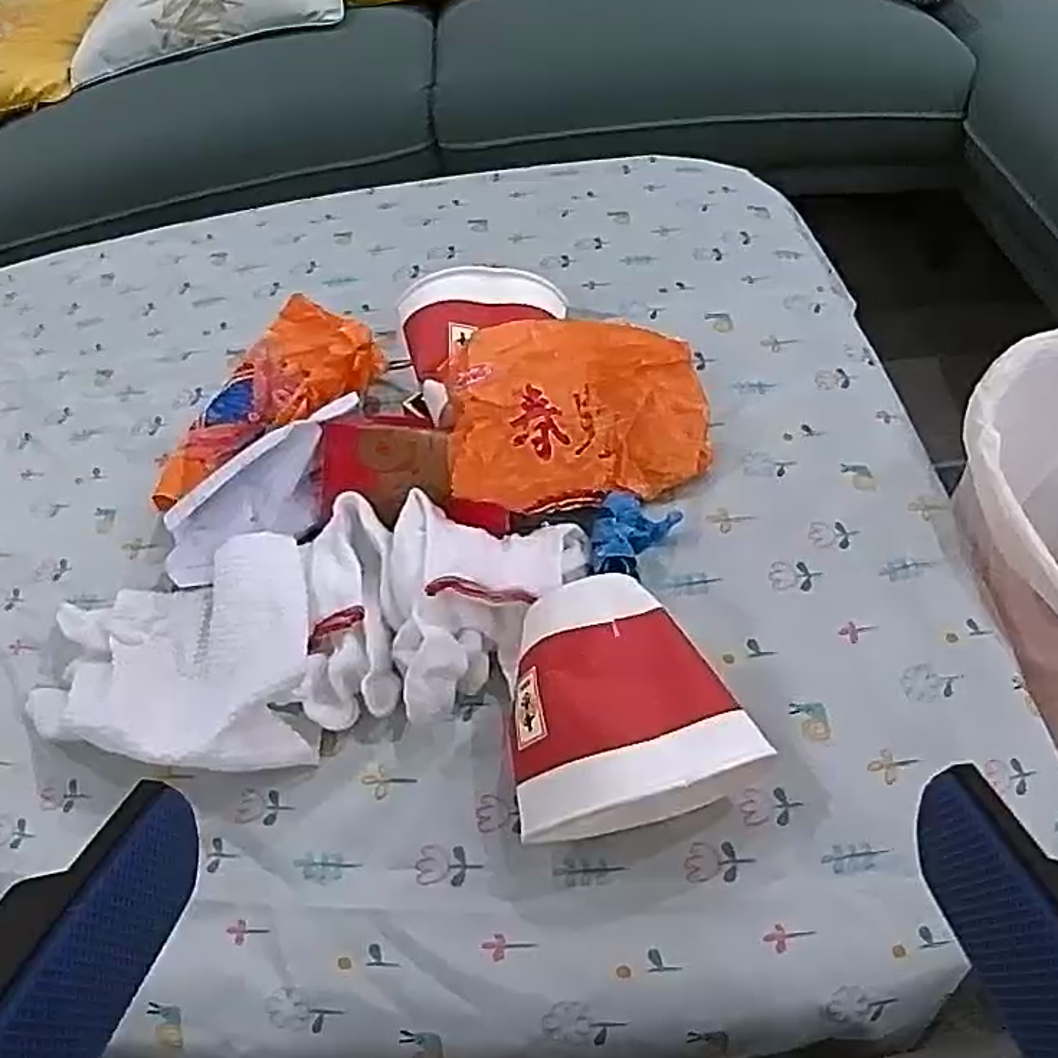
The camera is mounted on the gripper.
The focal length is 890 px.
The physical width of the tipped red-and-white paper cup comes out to 3.0 inches.
